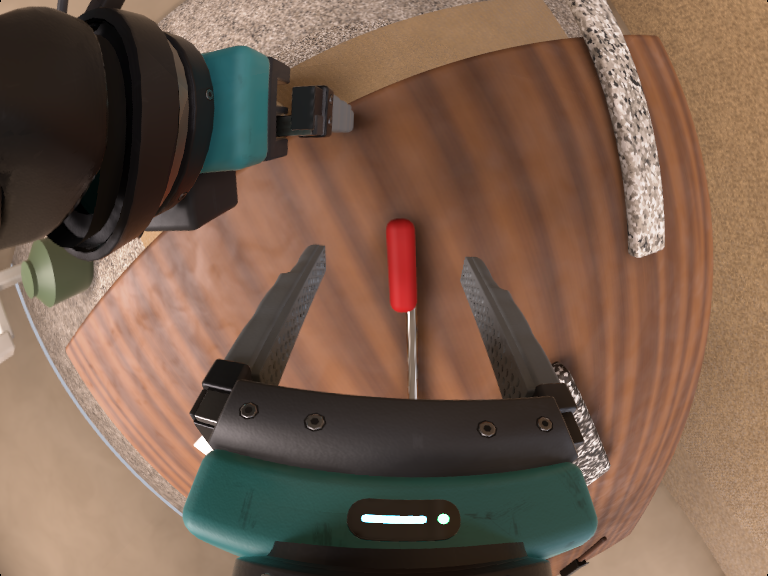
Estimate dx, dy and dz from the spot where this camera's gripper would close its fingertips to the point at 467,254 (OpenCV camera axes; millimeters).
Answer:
(61, -12, 58)

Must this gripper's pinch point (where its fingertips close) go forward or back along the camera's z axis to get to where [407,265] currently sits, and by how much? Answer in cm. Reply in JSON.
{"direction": "forward", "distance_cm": 3.9}

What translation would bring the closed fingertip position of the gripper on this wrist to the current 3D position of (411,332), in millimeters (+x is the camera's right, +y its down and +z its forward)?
(16, 50, 62)

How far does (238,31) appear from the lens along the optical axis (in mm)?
692

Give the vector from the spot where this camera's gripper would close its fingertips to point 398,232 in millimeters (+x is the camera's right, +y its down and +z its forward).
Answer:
(4, -24, 32)

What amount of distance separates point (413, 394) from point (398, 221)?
0.152 metres

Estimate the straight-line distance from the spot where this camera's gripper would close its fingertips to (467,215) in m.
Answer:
0.088

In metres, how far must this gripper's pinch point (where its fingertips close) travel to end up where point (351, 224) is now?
0.068

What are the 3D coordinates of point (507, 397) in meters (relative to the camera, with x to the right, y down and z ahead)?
(0.043, 0.038, 0.089)

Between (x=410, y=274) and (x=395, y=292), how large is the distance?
0.057 ft

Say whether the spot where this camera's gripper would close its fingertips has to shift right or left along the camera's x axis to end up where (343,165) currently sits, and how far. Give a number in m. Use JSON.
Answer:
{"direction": "left", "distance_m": 0.037}

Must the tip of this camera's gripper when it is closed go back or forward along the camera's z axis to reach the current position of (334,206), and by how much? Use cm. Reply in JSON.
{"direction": "forward", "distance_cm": 4.6}

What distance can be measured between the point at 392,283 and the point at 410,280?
0.014 metres

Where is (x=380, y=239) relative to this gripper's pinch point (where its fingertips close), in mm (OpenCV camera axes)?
(-9, -23, 54)

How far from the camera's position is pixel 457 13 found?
0.693 metres

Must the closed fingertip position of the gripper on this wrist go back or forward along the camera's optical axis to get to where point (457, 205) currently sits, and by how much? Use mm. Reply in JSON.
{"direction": "forward", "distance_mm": 47}

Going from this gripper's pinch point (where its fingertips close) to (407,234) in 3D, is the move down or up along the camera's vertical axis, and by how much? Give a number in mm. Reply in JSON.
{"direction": "up", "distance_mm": 23}

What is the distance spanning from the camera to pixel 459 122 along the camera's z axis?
7.64 inches

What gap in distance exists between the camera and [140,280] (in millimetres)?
226

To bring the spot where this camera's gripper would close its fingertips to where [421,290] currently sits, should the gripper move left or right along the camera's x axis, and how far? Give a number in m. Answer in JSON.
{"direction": "right", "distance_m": 0.024}
